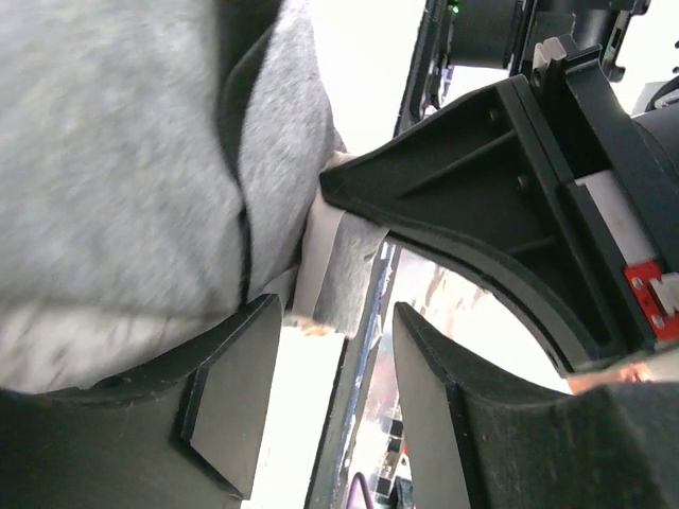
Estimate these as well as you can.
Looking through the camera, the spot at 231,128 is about 114 millimeters away.
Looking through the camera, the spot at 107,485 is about 56 millimeters away.
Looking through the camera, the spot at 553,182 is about 129 millimeters away.
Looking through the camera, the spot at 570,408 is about 38 millimeters away.
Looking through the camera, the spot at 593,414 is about 35 millimeters away.
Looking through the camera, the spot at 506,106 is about 141 millimeters away.
